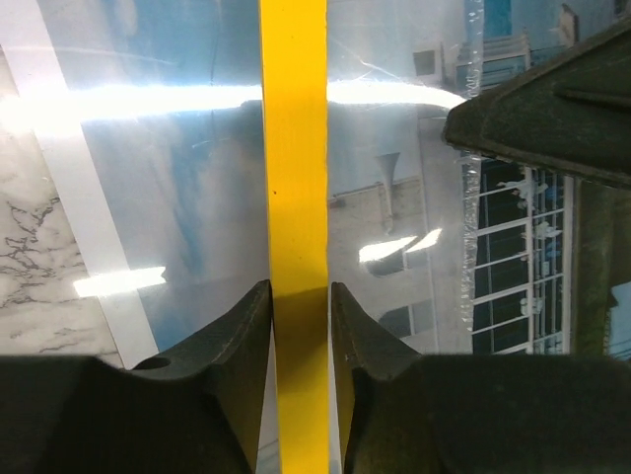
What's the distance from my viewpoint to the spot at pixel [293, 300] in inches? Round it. about 5 inches
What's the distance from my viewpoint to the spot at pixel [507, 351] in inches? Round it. about 8 inches
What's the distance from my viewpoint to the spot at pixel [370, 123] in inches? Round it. about 6 inches
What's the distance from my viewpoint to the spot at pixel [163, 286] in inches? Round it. about 6 inches
